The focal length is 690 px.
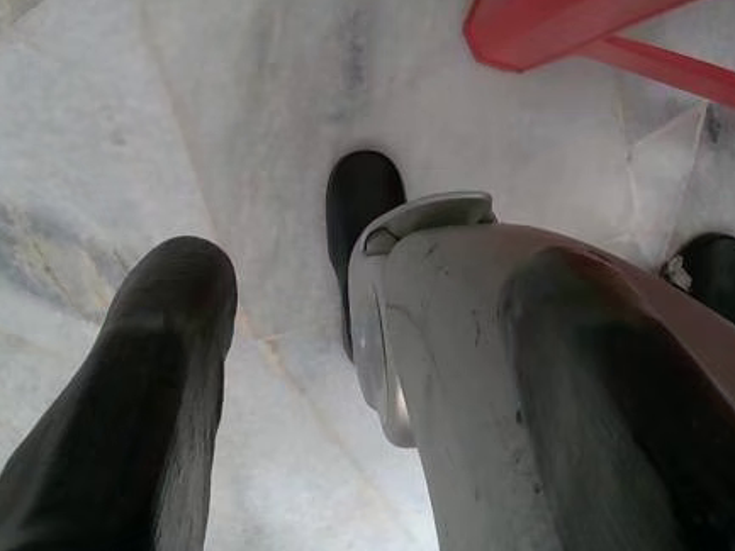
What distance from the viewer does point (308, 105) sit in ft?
1.94

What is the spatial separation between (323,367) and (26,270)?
0.939ft

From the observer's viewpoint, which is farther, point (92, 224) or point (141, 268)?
point (92, 224)

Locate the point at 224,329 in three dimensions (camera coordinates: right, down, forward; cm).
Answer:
(-2.0, 0.8, 9.4)

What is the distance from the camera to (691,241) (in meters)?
0.64

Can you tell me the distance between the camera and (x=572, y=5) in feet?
1.41

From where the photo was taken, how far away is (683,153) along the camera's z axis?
621mm

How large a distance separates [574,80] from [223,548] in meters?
0.54

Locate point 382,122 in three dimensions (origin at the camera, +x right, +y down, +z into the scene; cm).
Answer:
(1.2, -13.4, 59.8)

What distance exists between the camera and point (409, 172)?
0.61m

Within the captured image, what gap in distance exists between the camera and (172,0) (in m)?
0.56

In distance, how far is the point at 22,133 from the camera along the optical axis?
1.898ft

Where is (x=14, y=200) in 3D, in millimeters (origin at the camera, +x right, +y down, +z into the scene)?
(-318, -67, 590)

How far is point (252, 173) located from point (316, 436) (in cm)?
25.2

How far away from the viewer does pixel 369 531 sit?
66.7cm

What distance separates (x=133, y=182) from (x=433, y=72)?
0.28 m

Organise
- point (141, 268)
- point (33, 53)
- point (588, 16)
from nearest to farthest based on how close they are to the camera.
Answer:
point (141, 268) < point (588, 16) < point (33, 53)

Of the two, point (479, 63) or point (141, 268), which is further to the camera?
point (479, 63)

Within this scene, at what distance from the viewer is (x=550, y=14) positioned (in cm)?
46.7

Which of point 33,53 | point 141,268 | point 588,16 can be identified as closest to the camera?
point 141,268

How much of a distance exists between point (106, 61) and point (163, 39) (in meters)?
0.05

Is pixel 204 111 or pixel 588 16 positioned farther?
pixel 204 111

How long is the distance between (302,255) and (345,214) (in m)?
0.06
